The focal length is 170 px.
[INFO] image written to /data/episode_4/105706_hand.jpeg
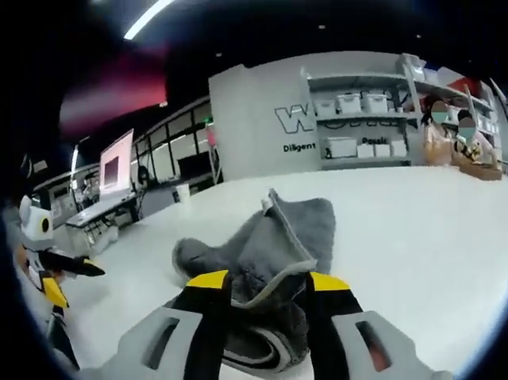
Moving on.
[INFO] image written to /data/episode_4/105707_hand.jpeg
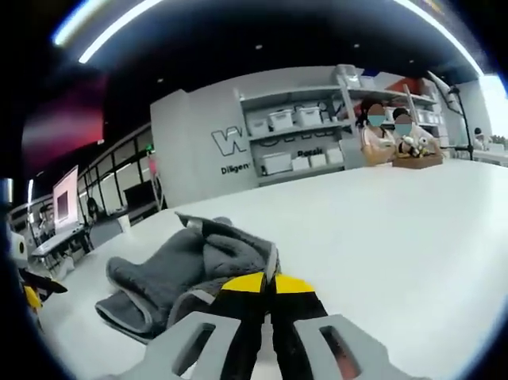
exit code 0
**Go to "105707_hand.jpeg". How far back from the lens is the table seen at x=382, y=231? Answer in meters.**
around 0.25 m

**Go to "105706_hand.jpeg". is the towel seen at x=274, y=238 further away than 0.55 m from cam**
no

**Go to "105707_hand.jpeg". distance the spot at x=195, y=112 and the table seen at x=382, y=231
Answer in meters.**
around 3.10 m

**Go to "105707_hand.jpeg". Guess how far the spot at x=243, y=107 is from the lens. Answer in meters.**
around 2.27 m

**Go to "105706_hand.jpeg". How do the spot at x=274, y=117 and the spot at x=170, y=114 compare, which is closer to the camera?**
the spot at x=274, y=117

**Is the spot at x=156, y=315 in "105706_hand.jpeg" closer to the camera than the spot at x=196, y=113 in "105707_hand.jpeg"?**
yes

